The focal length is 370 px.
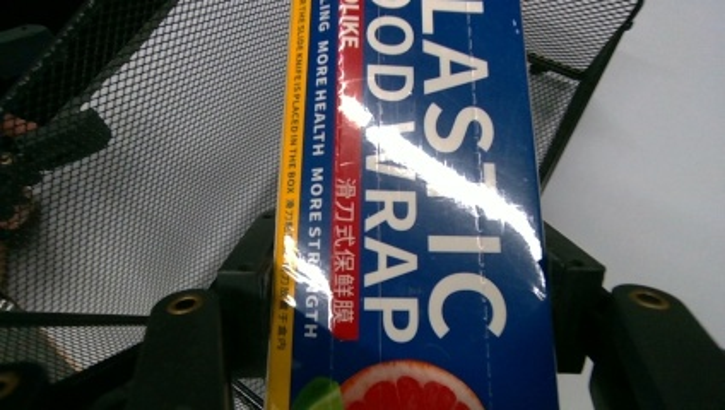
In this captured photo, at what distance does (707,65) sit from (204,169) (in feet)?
1.202

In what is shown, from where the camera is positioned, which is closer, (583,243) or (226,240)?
(583,243)

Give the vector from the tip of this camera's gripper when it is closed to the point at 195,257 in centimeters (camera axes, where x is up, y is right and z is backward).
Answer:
(-3.1, -12.9, -15.6)

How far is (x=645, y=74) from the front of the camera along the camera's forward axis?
0.258 m

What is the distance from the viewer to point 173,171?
0.287 metres

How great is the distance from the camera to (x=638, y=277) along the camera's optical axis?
0.220 m

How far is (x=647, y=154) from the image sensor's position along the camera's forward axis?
0.790 feet

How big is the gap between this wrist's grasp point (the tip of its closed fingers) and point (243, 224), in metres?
0.183

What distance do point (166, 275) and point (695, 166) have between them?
1.184 feet

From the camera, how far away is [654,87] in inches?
9.99

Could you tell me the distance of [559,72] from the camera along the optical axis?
0.255 meters

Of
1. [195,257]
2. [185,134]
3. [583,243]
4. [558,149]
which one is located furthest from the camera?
[185,134]

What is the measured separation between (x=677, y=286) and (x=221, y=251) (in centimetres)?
29.0

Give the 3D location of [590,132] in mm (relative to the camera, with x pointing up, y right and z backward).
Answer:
(49, 155, -250)

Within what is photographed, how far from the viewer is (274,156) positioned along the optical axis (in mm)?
285

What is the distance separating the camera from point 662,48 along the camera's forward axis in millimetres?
261

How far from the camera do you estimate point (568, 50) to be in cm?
24.0

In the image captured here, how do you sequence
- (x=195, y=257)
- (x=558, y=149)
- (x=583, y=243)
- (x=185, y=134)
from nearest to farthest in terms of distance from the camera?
(x=558, y=149)
(x=583, y=243)
(x=195, y=257)
(x=185, y=134)

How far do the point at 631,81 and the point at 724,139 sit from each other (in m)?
0.065

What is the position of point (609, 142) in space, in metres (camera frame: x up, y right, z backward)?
(0.042, 0.166, -0.247)

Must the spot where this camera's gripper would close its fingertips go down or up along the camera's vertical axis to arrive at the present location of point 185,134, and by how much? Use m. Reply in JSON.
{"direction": "up", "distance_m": 0.063}

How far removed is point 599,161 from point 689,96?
0.078 meters

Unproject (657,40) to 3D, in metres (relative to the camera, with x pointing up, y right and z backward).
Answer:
(0.118, 0.212, -0.264)

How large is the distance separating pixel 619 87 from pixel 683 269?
126 mm

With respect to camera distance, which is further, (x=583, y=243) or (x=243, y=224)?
(x=243, y=224)

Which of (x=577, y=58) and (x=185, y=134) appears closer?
(x=577, y=58)

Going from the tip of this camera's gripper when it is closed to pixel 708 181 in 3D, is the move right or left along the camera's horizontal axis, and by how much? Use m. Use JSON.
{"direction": "right", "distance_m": 0.208}
